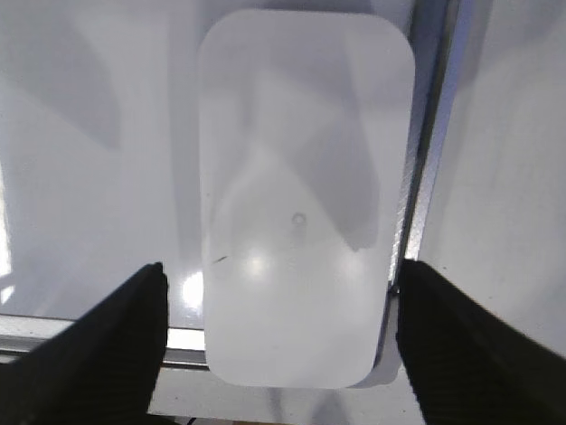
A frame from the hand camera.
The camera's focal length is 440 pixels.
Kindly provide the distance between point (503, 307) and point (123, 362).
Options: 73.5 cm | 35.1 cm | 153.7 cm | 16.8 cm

16.8 cm

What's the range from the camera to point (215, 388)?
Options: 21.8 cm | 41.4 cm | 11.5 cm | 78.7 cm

21.8 cm

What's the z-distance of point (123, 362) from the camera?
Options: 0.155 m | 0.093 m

0.093 m

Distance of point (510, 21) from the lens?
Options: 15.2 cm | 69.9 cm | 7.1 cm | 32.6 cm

15.2 cm

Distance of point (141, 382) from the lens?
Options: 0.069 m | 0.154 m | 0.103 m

0.103 m

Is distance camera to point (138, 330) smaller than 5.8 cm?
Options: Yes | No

No

